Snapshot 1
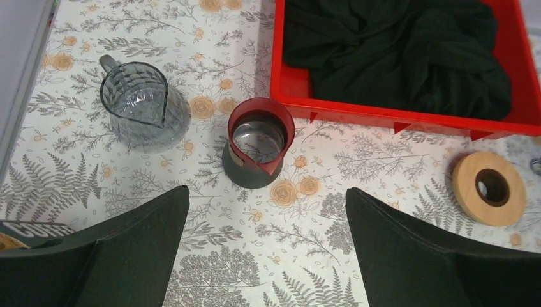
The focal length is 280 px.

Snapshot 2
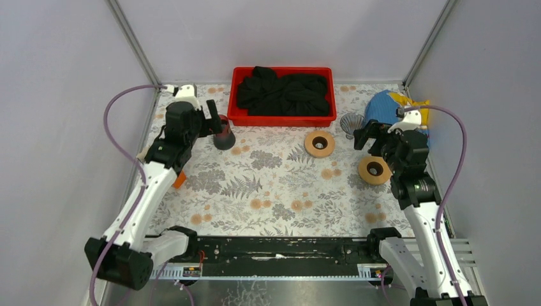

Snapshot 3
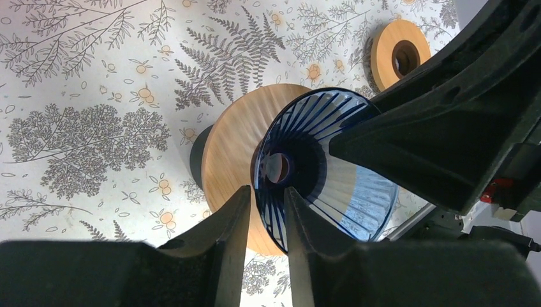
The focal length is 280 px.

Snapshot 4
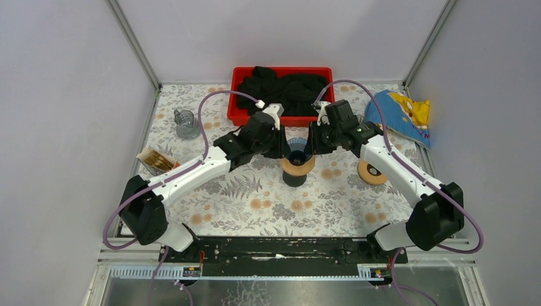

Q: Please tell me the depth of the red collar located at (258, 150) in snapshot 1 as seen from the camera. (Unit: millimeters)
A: Maybe 421 mm.
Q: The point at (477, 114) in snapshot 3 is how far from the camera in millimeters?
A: Somewhere near 114 mm.
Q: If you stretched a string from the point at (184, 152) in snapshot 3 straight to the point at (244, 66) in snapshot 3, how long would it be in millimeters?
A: Straight line: 122 mm.
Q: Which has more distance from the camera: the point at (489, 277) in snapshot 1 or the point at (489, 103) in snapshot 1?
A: The point at (489, 103) in snapshot 1, I'd say.
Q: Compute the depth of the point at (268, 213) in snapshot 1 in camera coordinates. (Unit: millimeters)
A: Depth: 398 mm.
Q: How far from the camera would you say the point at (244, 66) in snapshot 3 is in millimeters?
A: I'd estimate 325 mm.
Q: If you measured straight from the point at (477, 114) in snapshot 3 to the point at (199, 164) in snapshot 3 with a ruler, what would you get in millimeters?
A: Looks like 248 mm.
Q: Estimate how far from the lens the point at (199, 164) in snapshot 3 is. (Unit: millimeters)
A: Estimated at 297 mm.
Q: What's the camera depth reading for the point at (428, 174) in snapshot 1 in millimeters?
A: About 452 mm from the camera.
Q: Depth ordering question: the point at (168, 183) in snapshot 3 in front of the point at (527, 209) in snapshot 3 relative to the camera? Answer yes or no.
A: no
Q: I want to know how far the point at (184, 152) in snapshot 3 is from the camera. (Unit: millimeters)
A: The depth is 300 mm.
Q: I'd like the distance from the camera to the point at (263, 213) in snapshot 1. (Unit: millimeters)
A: Roughly 397 mm.
